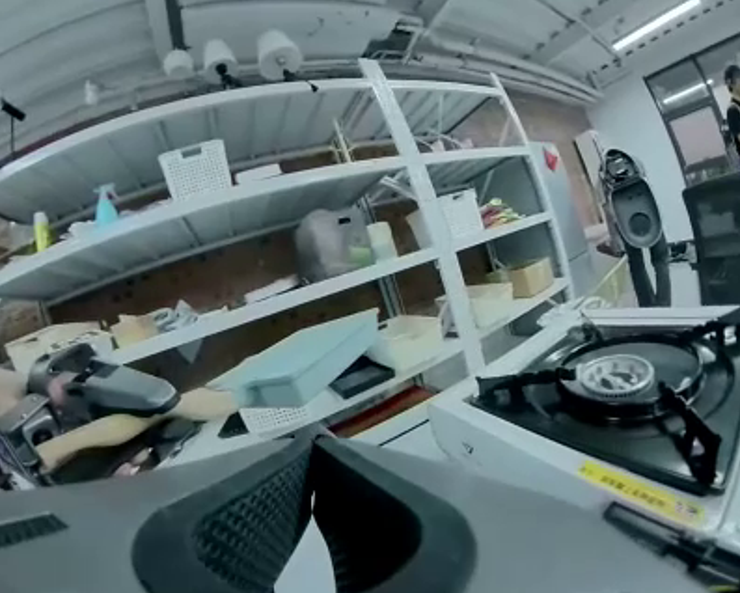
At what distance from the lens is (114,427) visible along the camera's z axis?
0.137 m

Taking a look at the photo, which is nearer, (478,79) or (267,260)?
(267,260)

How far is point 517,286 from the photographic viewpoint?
60.37 inches

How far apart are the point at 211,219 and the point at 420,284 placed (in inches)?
52.83

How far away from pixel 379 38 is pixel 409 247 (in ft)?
4.964

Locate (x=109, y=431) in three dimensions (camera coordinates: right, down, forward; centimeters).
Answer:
(-17.6, 9.7, 13.3)

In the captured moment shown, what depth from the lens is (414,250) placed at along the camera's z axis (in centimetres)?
192.0

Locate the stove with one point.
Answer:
(634, 390)

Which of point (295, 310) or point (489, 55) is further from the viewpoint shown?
point (489, 55)

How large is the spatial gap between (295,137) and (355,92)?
41.9 cm

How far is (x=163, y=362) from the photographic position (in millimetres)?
1216

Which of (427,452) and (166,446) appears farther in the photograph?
(427,452)

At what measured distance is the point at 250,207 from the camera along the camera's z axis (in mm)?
1072

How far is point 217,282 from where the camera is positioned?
53.99 inches

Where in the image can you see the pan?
(306, 357)

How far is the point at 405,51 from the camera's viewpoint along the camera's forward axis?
1783mm

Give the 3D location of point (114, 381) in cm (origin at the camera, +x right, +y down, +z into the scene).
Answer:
(-18.8, 6.6, 15.3)

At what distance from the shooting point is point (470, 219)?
135.1 cm

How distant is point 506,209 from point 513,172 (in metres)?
0.543
